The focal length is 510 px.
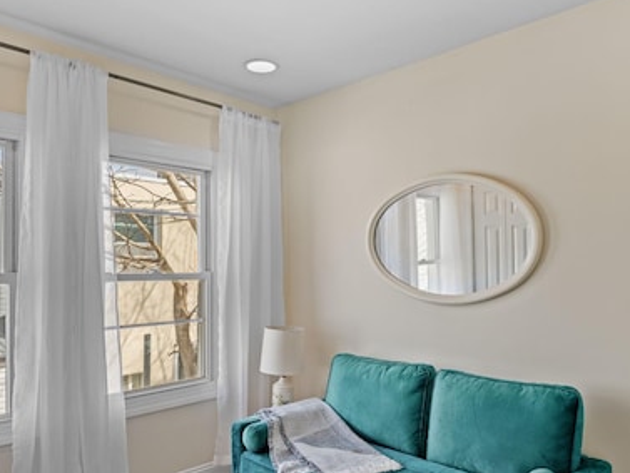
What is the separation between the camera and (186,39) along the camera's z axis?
268cm

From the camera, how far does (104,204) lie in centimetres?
269

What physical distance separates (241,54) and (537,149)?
1.61 meters

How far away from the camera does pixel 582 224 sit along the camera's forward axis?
2.22 metres

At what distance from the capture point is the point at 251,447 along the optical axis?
7.78 ft

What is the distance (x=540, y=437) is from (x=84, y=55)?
9.43ft

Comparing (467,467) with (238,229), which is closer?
(467,467)

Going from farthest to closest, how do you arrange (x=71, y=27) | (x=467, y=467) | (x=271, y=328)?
(x=271, y=328)
(x=71, y=27)
(x=467, y=467)

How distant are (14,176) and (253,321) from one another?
5.17 ft

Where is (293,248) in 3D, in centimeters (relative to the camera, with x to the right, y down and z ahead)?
(-15, 9, 357)

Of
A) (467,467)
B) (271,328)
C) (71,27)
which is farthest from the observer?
(271,328)

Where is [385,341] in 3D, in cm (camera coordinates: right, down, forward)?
(42, 63, 294)

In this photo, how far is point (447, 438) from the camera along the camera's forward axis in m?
2.24

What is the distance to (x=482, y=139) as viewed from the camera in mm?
2596

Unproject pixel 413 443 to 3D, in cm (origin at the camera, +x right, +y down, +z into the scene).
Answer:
(48, 101, 238)

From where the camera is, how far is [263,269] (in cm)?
337

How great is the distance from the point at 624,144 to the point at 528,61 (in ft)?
2.01

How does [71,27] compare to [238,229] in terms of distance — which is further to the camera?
[238,229]

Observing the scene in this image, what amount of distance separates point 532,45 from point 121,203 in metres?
2.31

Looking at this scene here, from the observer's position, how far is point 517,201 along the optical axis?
2392 mm

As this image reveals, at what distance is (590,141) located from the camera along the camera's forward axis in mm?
2226

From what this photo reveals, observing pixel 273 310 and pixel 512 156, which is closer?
pixel 512 156

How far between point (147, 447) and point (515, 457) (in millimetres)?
2035
